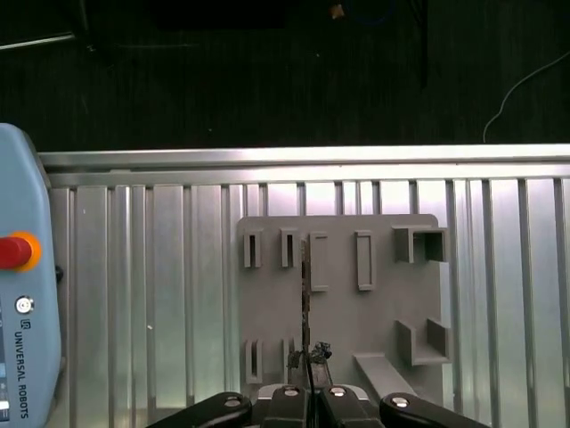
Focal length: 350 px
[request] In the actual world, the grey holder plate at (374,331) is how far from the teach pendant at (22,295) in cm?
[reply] 33.9 centimeters.
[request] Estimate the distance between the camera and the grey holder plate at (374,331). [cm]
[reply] 35.9 centimeters.
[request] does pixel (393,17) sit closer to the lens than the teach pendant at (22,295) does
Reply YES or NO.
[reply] NO.
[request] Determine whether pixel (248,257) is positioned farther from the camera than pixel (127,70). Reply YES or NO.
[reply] NO.
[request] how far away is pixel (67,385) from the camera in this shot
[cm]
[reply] 35.6 centimeters.
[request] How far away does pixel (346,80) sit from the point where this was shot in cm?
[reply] 117.1 centimeters.
